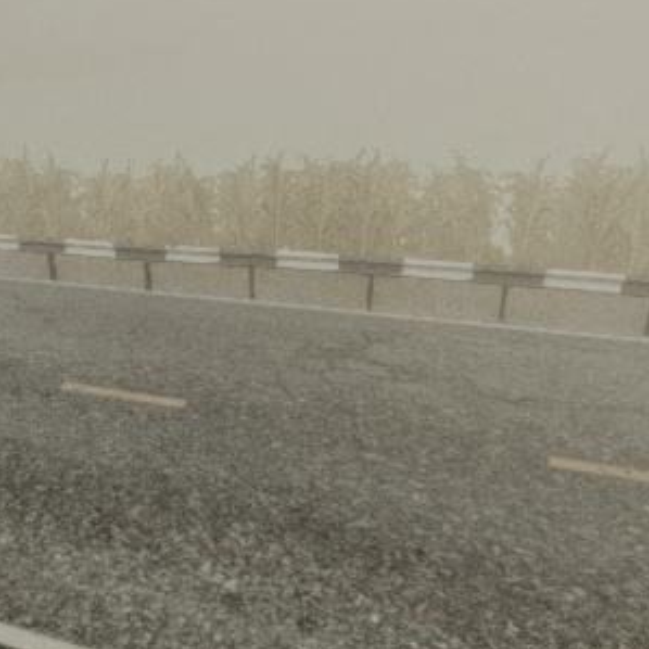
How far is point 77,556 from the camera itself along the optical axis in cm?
600

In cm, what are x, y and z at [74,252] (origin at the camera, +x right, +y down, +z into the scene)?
(-455, -130, 1209)

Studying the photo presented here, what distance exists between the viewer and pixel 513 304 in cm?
1191

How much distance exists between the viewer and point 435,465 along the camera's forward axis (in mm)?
7504

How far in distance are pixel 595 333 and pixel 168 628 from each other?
8.09 metres

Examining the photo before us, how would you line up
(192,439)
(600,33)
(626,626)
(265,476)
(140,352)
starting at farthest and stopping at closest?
(600,33)
(140,352)
(192,439)
(265,476)
(626,626)

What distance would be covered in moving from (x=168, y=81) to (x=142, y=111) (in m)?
13.5

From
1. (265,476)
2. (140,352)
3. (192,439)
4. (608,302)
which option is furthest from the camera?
(608,302)

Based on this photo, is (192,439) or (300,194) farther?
(300,194)

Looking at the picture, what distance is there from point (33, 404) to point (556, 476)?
19.7ft

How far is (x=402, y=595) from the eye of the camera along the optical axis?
19.3 ft

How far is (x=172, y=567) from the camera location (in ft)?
19.6

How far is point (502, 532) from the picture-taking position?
21.7ft

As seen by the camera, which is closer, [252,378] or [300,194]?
[252,378]

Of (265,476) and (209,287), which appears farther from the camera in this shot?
(209,287)

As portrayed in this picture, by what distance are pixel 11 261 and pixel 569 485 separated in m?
11.5

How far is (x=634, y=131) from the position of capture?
3013 cm

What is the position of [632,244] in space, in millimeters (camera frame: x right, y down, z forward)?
(4793, -1239, 12357)

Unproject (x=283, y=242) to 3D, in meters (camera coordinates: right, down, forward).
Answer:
(-0.97, -1.72, 14.93)

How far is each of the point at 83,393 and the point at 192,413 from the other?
5.03ft

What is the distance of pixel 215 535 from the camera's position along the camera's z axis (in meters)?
6.37
